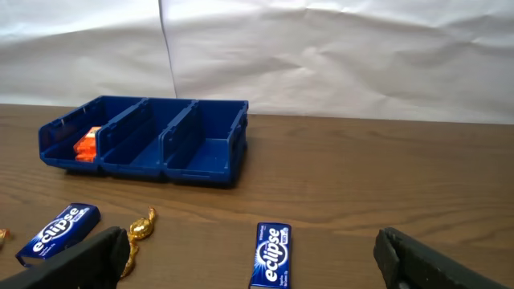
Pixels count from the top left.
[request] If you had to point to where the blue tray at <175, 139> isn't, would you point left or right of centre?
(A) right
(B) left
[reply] A
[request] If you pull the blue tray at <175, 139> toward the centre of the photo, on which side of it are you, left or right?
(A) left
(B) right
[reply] B
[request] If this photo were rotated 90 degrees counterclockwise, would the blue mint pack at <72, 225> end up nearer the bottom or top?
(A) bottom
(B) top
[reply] A
